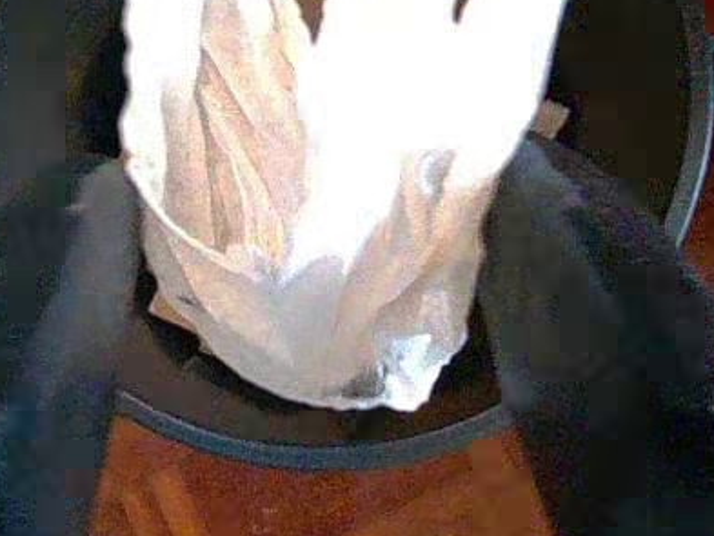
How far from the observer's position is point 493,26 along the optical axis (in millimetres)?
86

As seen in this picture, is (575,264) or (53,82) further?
(53,82)

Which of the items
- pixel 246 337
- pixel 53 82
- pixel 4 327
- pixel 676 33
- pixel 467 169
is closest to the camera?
pixel 4 327

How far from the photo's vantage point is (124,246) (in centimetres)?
8.5

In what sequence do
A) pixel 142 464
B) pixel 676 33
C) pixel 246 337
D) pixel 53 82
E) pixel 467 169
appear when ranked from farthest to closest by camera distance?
pixel 142 464 → pixel 53 82 → pixel 676 33 → pixel 246 337 → pixel 467 169

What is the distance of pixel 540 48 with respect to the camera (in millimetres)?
85

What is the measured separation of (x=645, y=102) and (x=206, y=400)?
0.701ft

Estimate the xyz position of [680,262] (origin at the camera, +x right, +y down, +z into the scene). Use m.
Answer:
(0.029, -0.001, 0.070)

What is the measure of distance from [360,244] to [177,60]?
0.119ft

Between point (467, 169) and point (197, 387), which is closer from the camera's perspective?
point (467, 169)

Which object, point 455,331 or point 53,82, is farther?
point 53,82

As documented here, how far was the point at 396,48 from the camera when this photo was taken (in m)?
0.092

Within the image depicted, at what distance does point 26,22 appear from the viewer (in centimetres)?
29.6

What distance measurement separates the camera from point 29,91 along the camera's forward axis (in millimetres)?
313

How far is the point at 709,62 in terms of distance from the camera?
10.79 inches

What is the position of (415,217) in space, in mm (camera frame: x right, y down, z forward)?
(7, -7, 95)

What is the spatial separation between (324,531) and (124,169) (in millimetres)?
481

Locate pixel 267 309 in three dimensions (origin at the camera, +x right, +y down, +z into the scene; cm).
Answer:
(-1.3, 0.6, 10.8)

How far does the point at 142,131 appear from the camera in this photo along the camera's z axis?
0.325 ft

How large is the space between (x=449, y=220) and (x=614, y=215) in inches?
0.95

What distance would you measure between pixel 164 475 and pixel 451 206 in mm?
495

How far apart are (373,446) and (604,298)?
20.4 cm

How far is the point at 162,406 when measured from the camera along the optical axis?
0.271 metres
